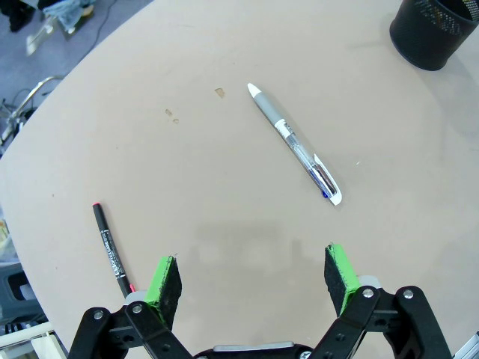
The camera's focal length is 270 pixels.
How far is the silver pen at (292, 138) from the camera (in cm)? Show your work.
Actual span ≈ 14.1 cm
Opposite edges: (252, 83), (340, 202)
Apparent span = √((340 − 252)² + (202 − 83)²) = 148 px
Depth = focal length × actual span / apparent span = 270 × 14.1 / 148 = 25.7 cm
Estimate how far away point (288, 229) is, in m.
0.242
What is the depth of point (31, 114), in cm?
142.1
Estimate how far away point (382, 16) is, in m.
0.248
